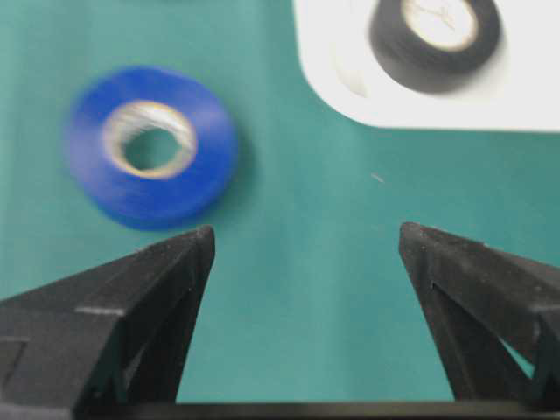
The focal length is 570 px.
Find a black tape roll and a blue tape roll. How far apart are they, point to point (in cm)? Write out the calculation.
Black tape roll: pixel (424, 63), depth ≈ 28.5 cm
Blue tape roll: pixel (143, 201), depth ≈ 24.6 cm
Offset across the image ≈ 15.0 cm
Depth offset = 28.5 - 24.6 = 3.9 cm
Distance = √(offset across the image² + depth offset²) = √(15.0² + 3.9²) = 15.5 cm
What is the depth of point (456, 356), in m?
0.121
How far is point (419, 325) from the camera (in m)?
0.264
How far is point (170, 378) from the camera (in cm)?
11.9
